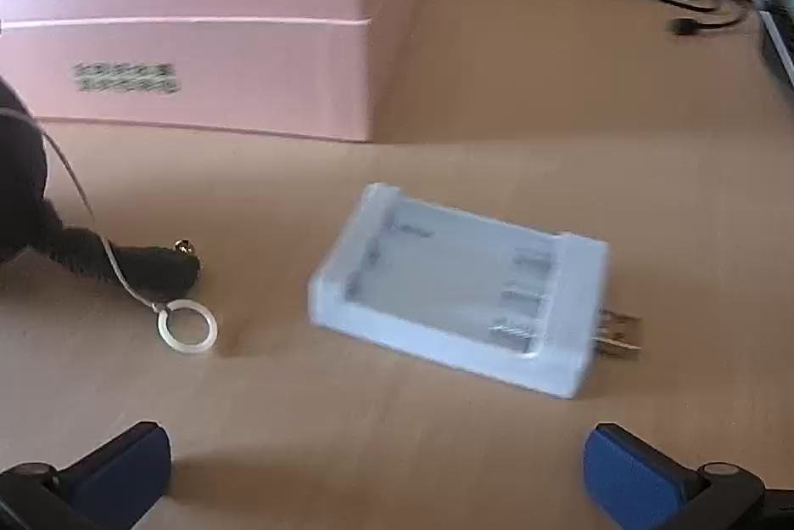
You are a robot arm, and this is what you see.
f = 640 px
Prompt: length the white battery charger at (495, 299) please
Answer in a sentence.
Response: Physically, the white battery charger at (495, 299) is about 7.6 cm in length.

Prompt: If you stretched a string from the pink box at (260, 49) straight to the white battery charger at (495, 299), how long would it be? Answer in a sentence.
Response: The actual distance between the pink box at (260, 49) and the white battery charger at (495, 299) is close to 12.4 cm.

